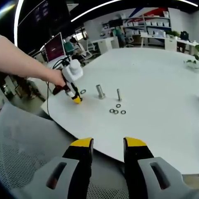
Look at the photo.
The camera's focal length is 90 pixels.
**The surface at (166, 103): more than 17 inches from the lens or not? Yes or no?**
No.

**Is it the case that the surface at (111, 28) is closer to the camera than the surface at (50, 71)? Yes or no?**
No.

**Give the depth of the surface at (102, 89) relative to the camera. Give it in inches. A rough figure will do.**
18 inches.

